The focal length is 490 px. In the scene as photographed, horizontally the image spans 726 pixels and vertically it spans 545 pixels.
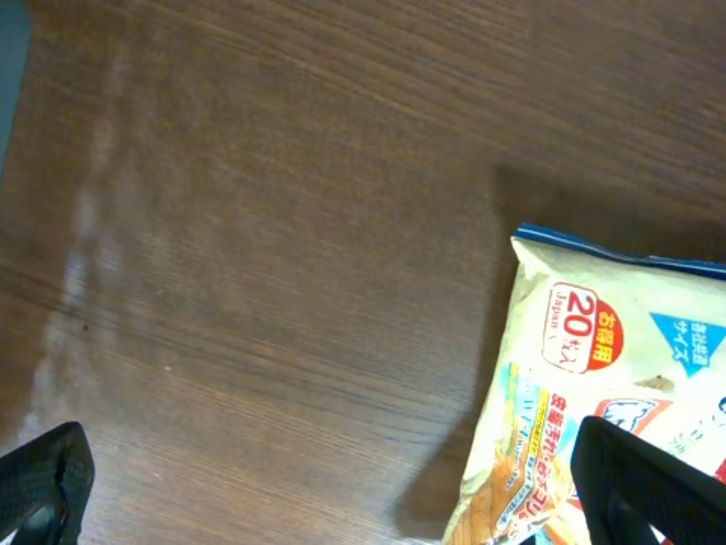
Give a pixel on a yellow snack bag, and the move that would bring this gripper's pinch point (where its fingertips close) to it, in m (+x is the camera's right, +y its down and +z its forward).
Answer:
(607, 394), offset (0.114, 0.020, 0.127)

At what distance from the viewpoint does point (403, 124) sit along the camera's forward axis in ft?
0.807

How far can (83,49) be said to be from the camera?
9.37 inches

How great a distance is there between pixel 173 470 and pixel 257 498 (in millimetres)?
54

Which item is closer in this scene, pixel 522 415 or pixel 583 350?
pixel 583 350

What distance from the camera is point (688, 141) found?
0.812 ft

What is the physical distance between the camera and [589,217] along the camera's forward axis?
0.255m

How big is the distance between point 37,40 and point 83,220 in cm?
9.2

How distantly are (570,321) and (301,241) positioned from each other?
13.6 centimetres

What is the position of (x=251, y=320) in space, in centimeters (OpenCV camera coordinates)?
(-6.2, 2.6, 26.7)

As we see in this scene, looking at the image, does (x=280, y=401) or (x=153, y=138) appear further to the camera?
(x=280, y=401)

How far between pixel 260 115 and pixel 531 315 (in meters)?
0.165

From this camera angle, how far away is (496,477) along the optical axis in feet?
0.848

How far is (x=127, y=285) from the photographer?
26.3 cm

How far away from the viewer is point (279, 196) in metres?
0.253

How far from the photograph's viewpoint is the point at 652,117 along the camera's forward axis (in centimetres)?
24.5

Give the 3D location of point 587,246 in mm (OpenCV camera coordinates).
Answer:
(105, -12, 236)
